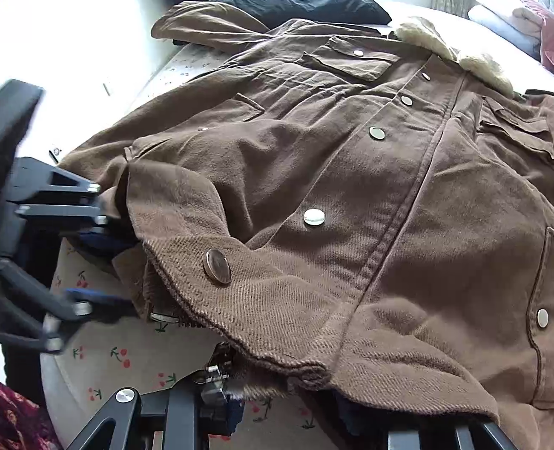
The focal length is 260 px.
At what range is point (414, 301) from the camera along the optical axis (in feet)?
0.47

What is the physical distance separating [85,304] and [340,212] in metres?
0.19

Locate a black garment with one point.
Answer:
[300, 4]

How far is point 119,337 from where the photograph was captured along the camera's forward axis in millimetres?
145

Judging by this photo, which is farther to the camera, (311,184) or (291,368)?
(311,184)

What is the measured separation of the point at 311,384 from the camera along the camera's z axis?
0.238ft

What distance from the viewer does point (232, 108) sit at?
10.29 inches

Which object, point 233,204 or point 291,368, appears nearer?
point 291,368

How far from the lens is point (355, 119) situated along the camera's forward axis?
23.6cm

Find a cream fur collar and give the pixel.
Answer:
[483,69]

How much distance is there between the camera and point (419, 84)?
28.7 centimetres

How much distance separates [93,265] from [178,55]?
0.48m

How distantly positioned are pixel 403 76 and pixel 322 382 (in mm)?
389

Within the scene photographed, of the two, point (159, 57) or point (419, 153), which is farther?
point (159, 57)

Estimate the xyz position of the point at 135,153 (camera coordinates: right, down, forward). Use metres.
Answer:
(-0.128, -0.068, 0.208)

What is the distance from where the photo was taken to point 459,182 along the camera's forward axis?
17.6 cm

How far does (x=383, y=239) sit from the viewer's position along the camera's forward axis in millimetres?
169

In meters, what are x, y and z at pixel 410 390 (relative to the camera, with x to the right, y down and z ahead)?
(0.041, 0.050, 0.062)

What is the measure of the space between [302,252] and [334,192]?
5.4 cm
